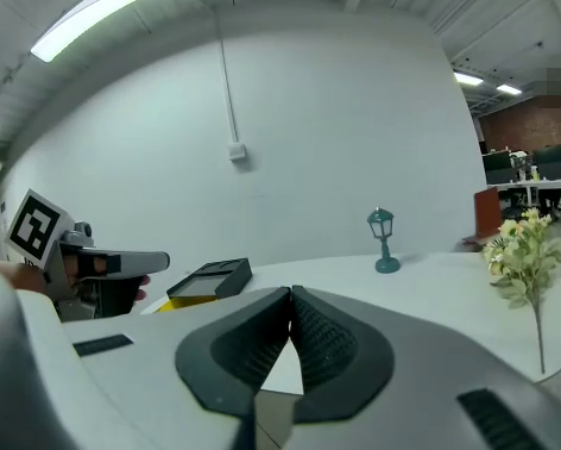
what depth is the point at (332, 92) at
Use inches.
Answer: 35.5in
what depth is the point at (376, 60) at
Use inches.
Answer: 34.0in
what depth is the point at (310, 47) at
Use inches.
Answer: 33.6in
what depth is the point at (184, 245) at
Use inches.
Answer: 40.4in
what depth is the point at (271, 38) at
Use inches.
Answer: 33.3in
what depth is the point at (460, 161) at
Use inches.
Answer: 38.3in
